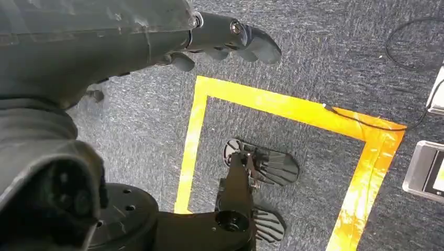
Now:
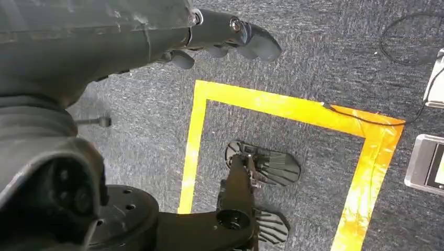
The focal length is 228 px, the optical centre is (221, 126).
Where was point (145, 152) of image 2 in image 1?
[143, 146]
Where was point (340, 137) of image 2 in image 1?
[340, 140]
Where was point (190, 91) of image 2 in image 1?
[191, 86]
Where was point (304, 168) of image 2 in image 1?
[303, 169]
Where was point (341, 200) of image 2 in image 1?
[338, 202]
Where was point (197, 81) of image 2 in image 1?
[198, 76]
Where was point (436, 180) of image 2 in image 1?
[435, 187]
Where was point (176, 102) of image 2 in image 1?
[176, 97]
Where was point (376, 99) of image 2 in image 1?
[379, 103]
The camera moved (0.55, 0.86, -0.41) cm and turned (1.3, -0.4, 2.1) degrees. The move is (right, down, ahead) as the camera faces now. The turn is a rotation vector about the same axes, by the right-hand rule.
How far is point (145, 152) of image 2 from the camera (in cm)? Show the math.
Same point in image 1: (143, 146)
Lens distortion: small
Without the rotation = (143, 146) rotated by (-1.3, 0.4, -2.1) degrees = (145, 154)
Parallax in y = 154 - 152 = 2 px, too small to triangulate
Depth ≈ 101.7 cm
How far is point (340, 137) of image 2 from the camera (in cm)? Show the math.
Same point in image 1: (340, 140)
Lens distortion: small
Without the rotation = (340, 140) rotated by (-1.3, 0.4, -2.1) degrees = (343, 141)
Parallax in y = 141 - 137 = 4 px, too small to triangulate
Depth ≈ 55.5 cm
